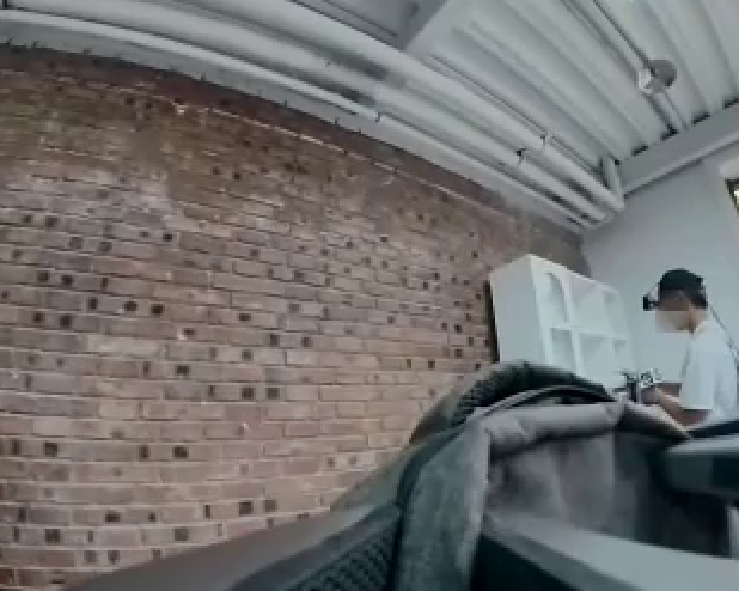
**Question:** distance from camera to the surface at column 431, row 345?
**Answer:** Around 1.541 m.

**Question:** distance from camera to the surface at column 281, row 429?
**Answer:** Around 1.125 m.

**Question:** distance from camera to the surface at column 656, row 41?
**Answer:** Around 1.451 m.

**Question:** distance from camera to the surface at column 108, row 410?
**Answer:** Around 0.906 m.

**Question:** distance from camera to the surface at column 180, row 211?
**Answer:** Around 1.199 m.

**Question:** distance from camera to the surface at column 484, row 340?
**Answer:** Around 1.716 m.

